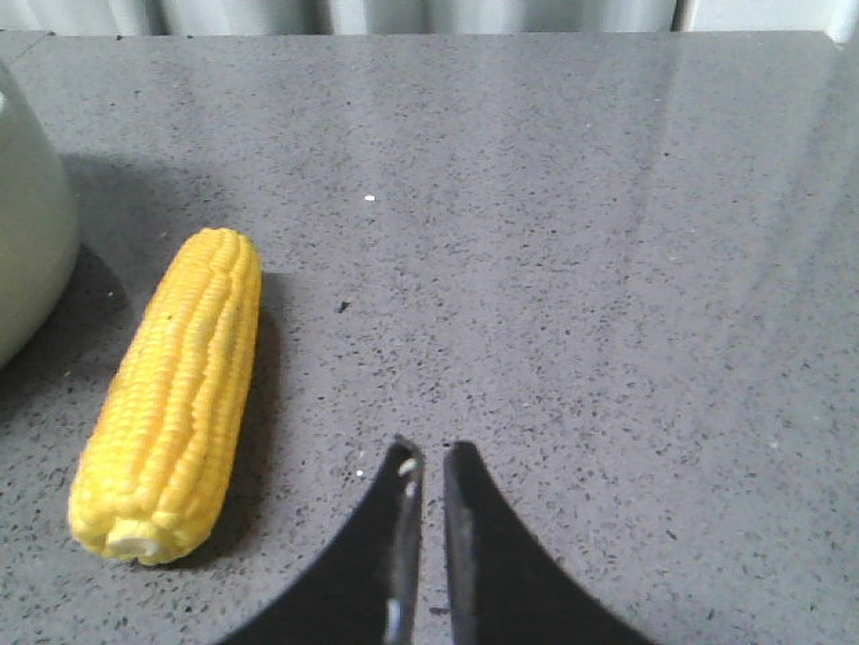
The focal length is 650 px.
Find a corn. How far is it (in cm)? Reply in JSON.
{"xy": [176, 390], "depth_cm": 23.6}
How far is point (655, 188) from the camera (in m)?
0.41
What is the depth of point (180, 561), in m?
0.24
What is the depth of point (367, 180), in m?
0.42
